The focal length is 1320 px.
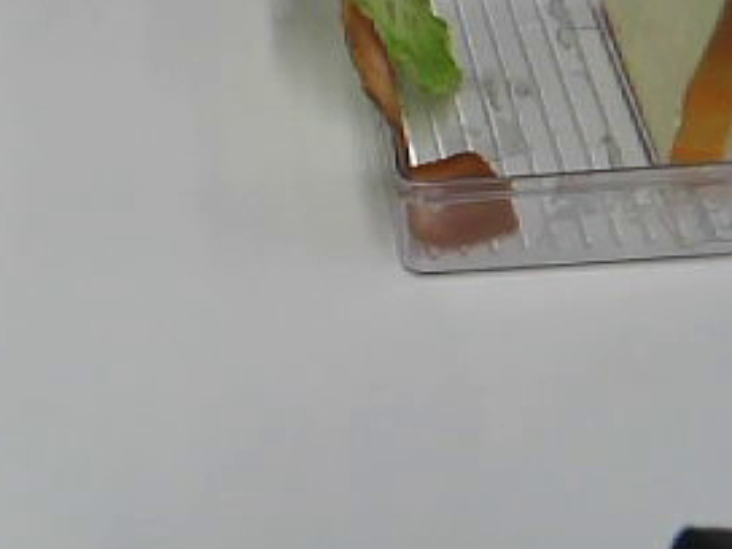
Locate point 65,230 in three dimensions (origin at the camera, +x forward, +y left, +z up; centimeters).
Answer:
(48.3, 11.1, 1.7)

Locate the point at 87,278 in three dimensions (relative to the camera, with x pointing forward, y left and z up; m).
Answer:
(0.468, 0.099, -0.001)

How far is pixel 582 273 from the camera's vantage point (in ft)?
1.587

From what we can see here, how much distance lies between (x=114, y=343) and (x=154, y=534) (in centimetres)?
7.7

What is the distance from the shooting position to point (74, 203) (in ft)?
1.616

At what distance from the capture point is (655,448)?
436mm

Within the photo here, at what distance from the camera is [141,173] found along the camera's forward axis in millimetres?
504

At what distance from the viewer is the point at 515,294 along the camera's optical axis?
1.559 feet

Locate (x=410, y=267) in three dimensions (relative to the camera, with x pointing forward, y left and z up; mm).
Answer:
(480, -15, 2)

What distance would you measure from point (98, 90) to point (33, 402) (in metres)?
0.158

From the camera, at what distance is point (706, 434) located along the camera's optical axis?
441 mm

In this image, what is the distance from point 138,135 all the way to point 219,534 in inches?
7.19

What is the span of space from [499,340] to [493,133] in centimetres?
10.3

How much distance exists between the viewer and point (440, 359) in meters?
0.454

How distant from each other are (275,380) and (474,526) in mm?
81

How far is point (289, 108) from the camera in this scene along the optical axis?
0.533m

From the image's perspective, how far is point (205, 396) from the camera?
0.437 metres

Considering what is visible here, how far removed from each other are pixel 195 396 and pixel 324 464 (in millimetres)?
49
